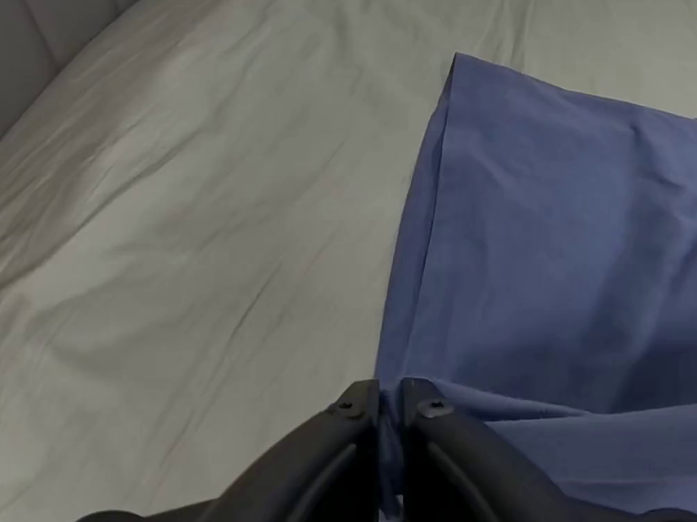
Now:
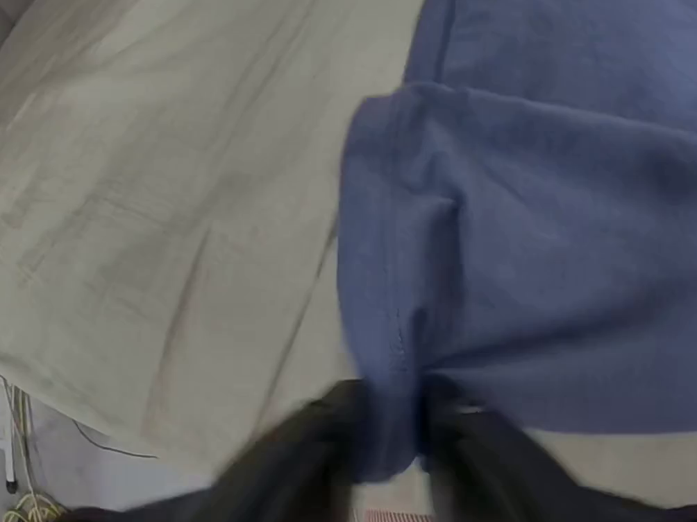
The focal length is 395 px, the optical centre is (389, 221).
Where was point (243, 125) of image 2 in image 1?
[163, 479]
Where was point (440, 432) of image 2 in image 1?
on the gripper
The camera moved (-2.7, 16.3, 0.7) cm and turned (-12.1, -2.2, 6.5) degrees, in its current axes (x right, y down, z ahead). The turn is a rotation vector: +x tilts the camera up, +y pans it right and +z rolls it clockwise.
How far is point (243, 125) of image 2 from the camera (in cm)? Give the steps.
Same point in image 1: (163, 479)
Lens distortion: too large to triangulate
Depth ≈ 18.5 cm
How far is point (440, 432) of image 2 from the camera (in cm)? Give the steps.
Same point in image 1: it moves with the camera, so can't triangulate
Depth ≈ 8.1 cm
